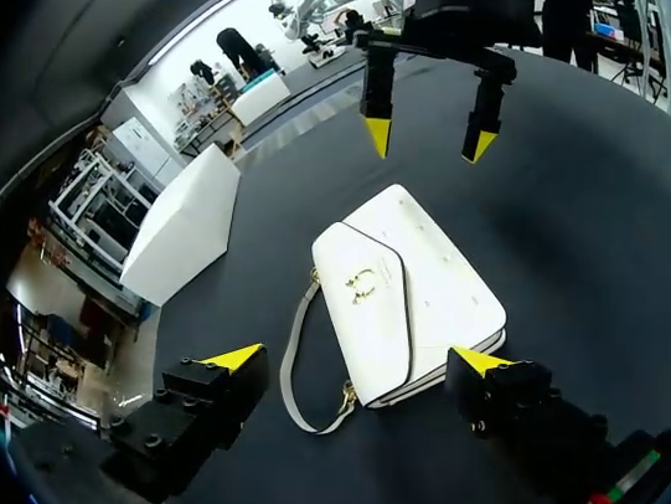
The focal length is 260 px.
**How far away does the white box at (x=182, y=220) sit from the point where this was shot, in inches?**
18.3 in

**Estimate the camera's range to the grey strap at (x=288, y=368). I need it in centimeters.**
29.4 cm

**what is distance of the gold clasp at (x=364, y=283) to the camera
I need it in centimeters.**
24.2 cm

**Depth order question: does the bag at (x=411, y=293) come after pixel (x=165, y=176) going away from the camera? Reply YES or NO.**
NO

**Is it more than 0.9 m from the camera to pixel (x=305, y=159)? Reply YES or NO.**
NO

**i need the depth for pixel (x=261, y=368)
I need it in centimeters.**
10.3 cm

